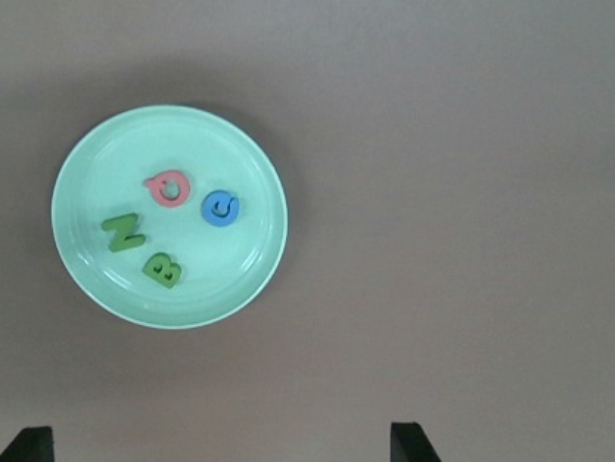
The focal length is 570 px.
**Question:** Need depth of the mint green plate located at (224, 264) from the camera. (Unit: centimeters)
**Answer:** 51.7 centimetres

